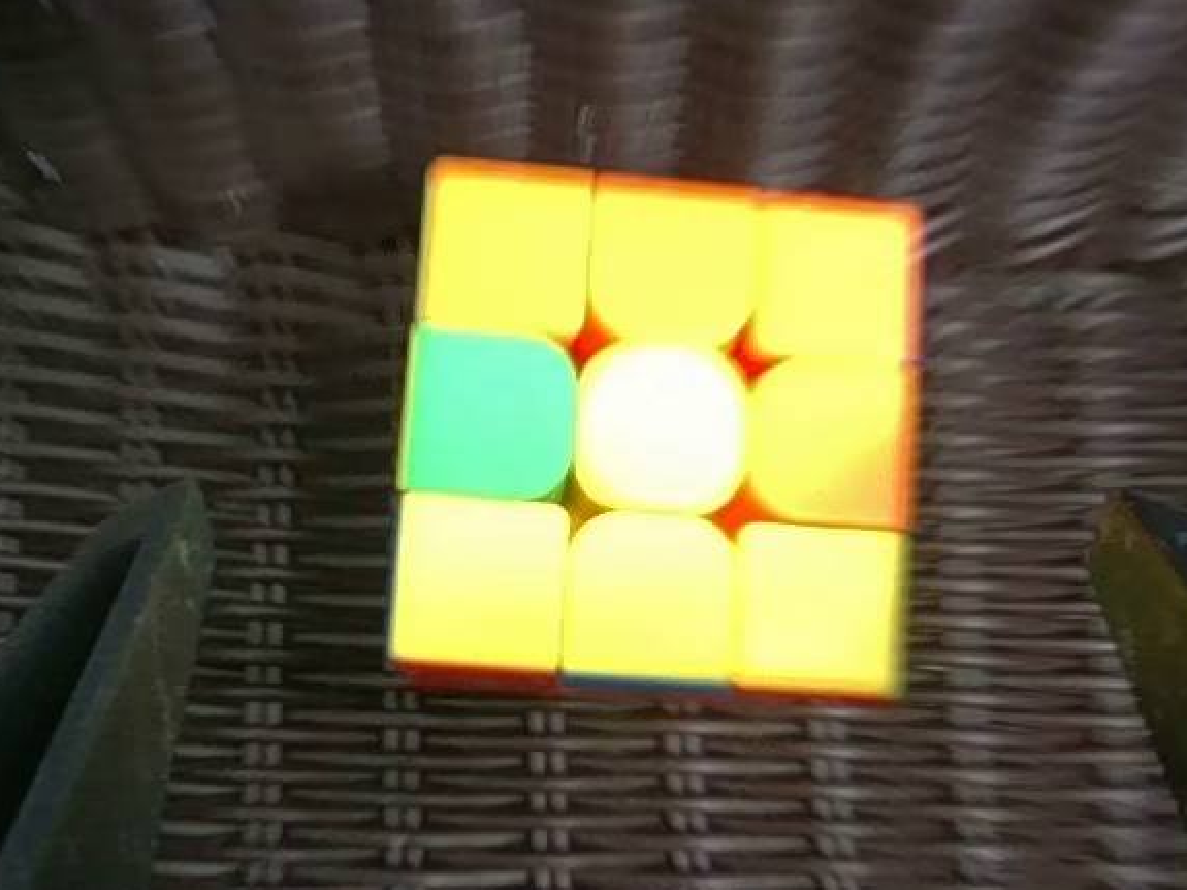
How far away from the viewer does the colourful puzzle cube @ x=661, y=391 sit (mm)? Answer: 141
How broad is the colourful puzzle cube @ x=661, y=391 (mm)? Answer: 54
